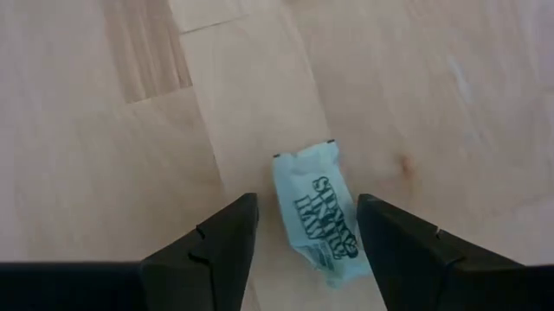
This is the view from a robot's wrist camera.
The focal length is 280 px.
How far are the fingers' ends from the pale green Stevia packet? [inches]
0.4
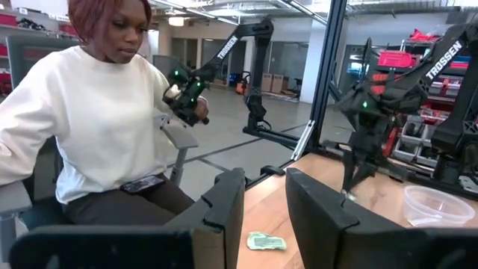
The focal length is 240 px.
How far are the fingers' ends from the packet? [inches]
11.6
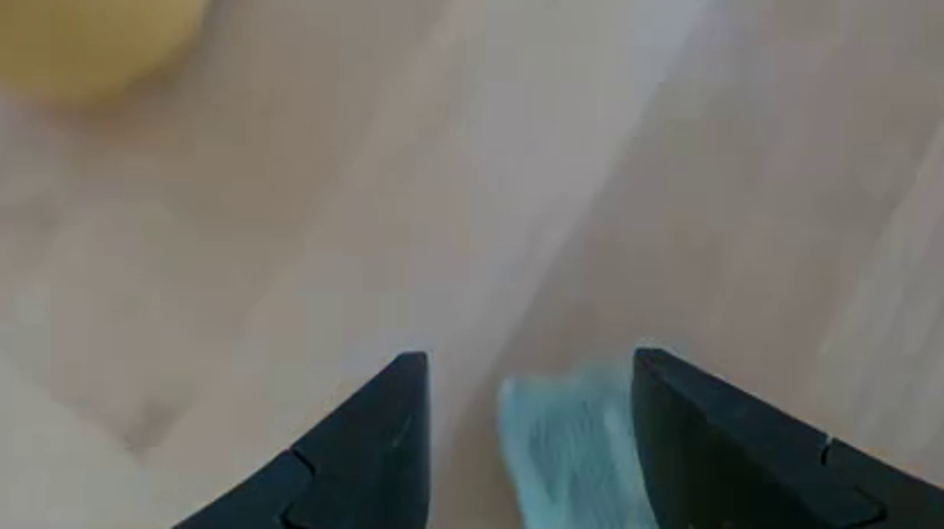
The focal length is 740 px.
How far are the fingers' ends from the pale green packet @ x=571, y=489? [inches]
1.1
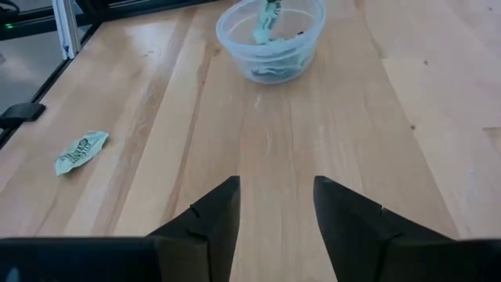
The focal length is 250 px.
How far are the fingers' ends from the pale green Stevia packet? [inches]
8.1
